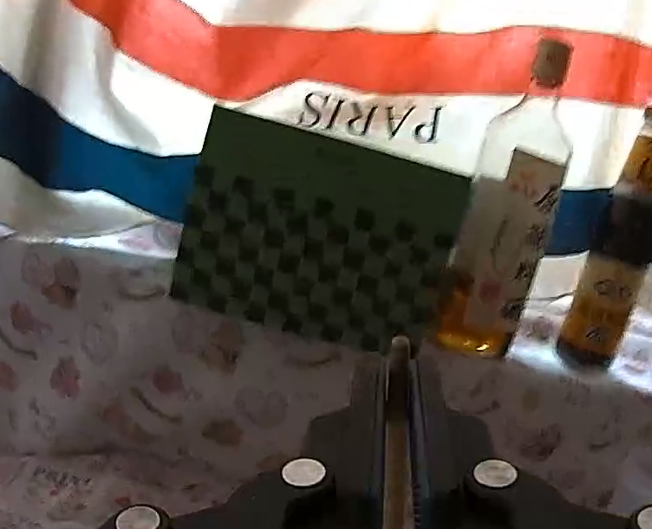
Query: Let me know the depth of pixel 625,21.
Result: about 14.8 inches
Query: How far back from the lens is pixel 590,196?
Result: about 16.7 inches
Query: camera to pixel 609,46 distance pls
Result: about 15.0 inches
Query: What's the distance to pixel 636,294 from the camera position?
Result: about 16.2 inches
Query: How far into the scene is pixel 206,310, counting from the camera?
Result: about 14.3 inches
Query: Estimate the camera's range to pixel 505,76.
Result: about 15.7 inches
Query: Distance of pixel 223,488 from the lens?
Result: about 15.0 inches
